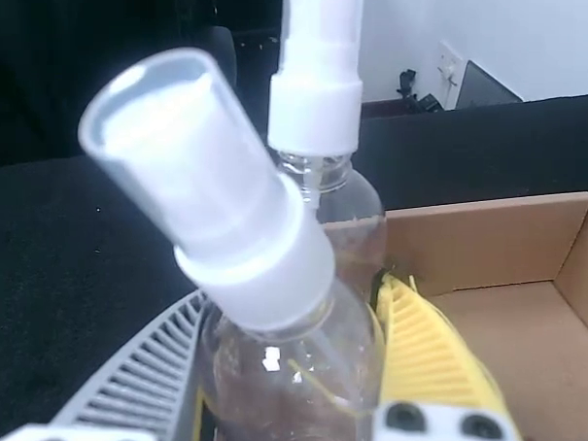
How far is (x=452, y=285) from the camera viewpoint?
0.21 metres

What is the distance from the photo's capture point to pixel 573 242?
7.56 inches

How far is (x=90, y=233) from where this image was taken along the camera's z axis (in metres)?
0.27

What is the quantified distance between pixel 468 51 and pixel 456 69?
107mm

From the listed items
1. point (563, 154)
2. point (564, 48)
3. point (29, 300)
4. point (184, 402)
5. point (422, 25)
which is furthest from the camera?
point (422, 25)

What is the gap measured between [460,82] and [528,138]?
1.21 m

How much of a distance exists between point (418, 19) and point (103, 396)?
176.2 cm

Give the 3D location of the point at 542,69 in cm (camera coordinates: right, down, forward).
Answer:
(56.1, -34.1, 100.8)

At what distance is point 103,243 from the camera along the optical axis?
263mm

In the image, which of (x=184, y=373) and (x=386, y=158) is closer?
(x=184, y=373)

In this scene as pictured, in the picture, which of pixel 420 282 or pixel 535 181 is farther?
pixel 535 181

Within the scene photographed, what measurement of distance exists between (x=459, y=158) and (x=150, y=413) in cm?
28.2

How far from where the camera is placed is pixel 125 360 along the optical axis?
0.09m

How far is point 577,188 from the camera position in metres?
0.28

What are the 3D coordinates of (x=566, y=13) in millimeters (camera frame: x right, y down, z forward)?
(552, -421, 900)

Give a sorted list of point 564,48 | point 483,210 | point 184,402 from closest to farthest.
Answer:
point 184,402
point 483,210
point 564,48

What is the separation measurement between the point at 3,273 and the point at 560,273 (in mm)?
288

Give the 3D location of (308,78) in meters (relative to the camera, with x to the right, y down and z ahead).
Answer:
(0.004, -0.035, 0.107)

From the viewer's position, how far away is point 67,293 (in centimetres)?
23.4

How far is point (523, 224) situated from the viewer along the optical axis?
0.602 ft

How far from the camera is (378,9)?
157.9 cm

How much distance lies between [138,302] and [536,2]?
111.1 centimetres
